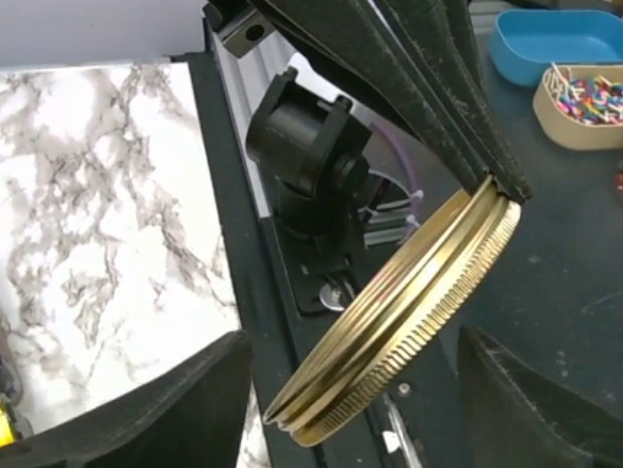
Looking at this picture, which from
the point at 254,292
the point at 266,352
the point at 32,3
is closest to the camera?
the point at 266,352

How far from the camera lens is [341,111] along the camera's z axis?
0.404 meters

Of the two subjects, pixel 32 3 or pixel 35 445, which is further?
pixel 32 3

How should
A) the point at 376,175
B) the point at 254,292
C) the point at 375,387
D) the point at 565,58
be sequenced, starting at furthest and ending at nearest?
the point at 565,58, the point at 376,175, the point at 254,292, the point at 375,387

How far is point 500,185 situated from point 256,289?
38.3 cm

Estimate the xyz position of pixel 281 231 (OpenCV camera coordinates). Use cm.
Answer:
(-2.7, -0.2, 52.2)

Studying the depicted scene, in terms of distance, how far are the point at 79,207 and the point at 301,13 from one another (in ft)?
1.510

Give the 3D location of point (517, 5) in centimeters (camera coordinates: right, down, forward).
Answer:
(29.8, -33.1, 81.0)

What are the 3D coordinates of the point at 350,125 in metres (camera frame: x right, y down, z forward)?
(0.028, -0.076, 0.407)

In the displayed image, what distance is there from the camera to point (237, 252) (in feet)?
1.700

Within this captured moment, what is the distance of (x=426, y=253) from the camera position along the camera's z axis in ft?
0.381

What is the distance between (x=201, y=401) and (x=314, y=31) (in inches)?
3.01

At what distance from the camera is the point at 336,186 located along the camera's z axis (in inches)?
16.76

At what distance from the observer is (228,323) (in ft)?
1.542

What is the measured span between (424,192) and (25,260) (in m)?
0.364

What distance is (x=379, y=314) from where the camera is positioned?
0.367ft

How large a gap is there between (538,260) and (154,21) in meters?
0.494

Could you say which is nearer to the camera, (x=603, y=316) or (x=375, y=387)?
(x=375, y=387)

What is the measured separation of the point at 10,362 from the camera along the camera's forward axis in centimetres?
42.4

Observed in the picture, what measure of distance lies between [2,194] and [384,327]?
51.3 centimetres

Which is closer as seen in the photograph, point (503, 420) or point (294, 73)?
point (503, 420)

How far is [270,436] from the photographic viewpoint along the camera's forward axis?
1.380 feet

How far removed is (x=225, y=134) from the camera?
60.7cm
